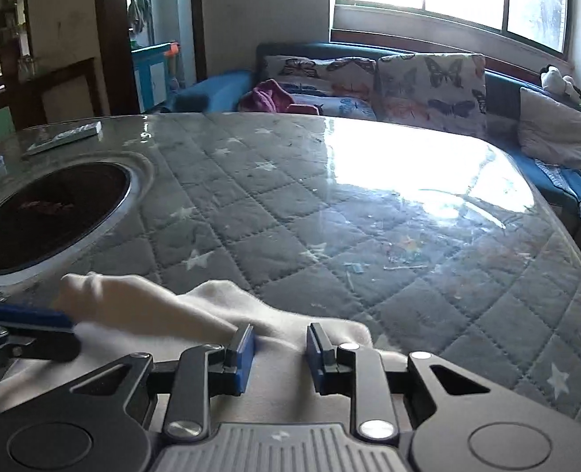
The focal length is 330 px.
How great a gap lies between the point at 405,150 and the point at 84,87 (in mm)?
2582

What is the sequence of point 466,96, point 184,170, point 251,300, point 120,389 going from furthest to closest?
point 466,96, point 184,170, point 251,300, point 120,389

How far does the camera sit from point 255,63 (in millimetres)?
1791

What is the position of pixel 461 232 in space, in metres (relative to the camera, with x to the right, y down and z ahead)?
(0.156, -0.005, 0.272)

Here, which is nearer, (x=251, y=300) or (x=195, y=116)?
(x=251, y=300)

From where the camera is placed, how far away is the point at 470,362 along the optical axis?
167 mm

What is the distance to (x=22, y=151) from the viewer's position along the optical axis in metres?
0.502

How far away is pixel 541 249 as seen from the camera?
0.254 m

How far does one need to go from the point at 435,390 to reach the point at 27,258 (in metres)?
0.345

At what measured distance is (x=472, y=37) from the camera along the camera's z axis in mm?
1907

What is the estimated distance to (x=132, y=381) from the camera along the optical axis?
0.232ft

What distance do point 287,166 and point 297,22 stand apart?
1758 mm

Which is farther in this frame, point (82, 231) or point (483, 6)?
point (483, 6)

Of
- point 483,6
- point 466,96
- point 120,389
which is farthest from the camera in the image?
point 483,6

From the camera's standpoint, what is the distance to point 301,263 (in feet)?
0.781

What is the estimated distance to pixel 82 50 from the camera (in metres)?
1.859

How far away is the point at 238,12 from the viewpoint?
5.438 ft

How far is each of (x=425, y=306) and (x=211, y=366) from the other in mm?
160

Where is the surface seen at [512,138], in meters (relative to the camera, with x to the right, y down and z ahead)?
(1.305, -0.592, 1.551)

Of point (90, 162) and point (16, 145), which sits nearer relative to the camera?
point (90, 162)

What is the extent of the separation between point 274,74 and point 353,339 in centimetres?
176.6

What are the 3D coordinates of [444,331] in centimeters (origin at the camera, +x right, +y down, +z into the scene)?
(9.9, 5.9, 18.7)

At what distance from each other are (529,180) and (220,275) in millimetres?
439
